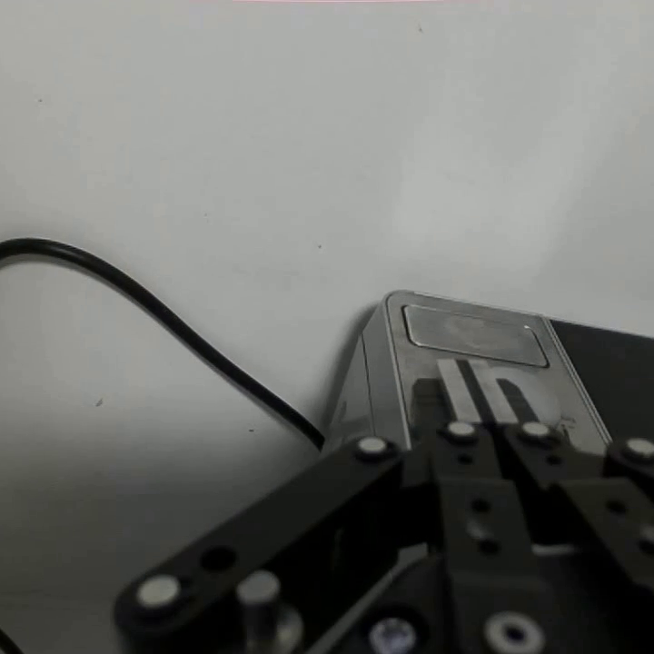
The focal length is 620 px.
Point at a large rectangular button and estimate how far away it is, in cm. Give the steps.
Position in the image: (477, 333)
Opposite edges: (405, 324), (541, 347)
Span in the image = √((541 − 405)² + (347 − 324)²) = 138 px
True span ≈ 6.0 cm
Depth = focal length × true span ÷ span in the image = 620 × 6.0 ÷ 138 = 27.0 cm
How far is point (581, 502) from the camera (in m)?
0.098
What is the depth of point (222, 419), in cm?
33.5
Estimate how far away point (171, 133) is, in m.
0.240
